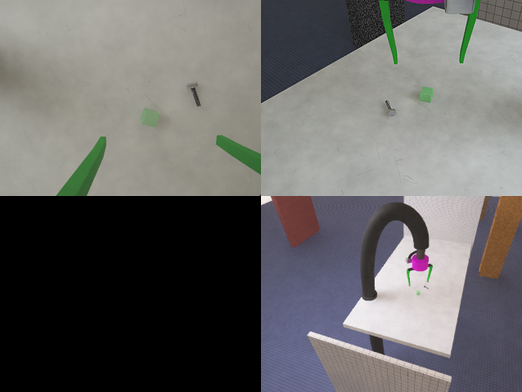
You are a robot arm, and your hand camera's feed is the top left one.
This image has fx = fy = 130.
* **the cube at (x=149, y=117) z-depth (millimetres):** 179
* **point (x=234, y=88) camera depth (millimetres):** 199
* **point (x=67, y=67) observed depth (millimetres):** 183
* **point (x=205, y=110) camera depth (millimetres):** 202
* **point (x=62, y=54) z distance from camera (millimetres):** 180
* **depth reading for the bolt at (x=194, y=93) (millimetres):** 188
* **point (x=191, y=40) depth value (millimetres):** 186
